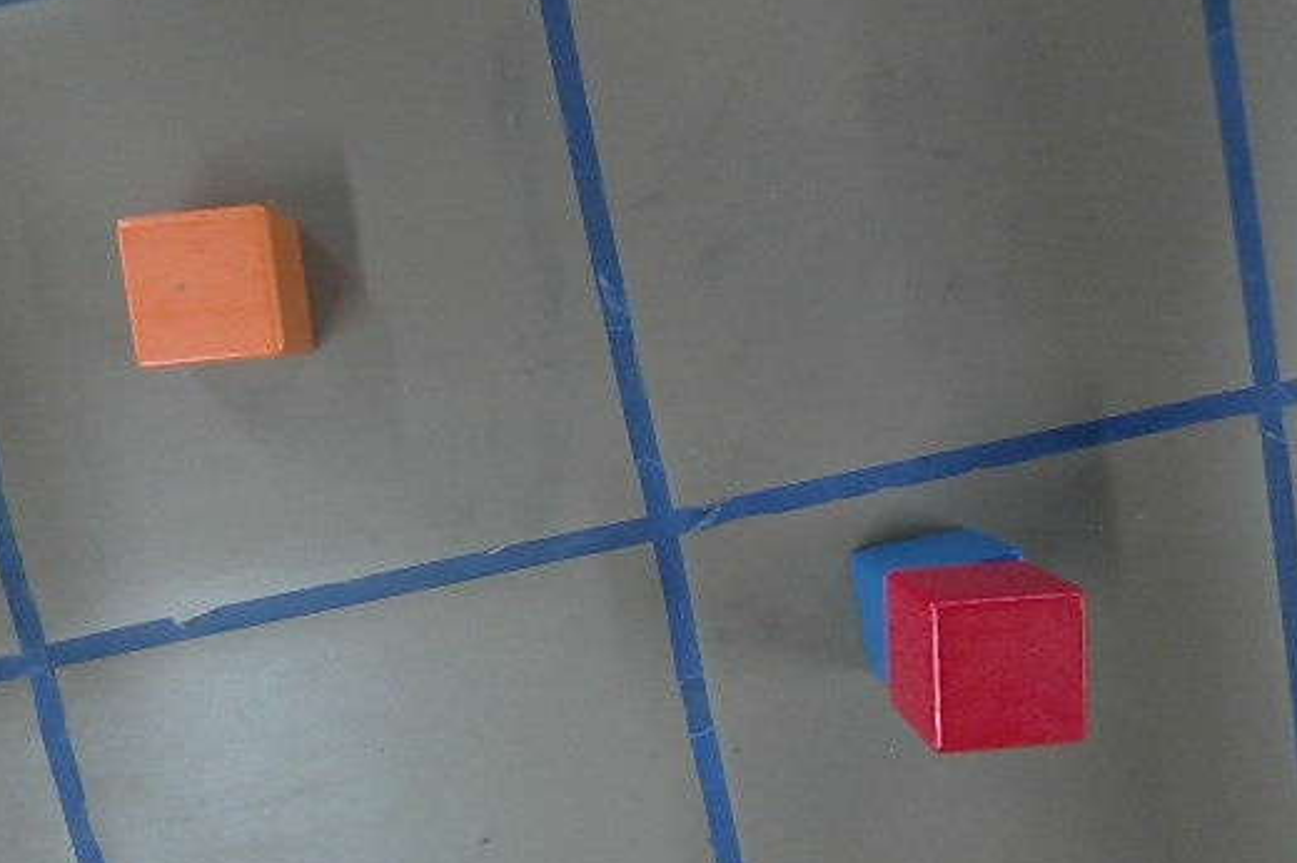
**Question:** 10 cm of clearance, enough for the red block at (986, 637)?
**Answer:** yep

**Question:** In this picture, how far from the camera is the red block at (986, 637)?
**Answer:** 34.8 cm

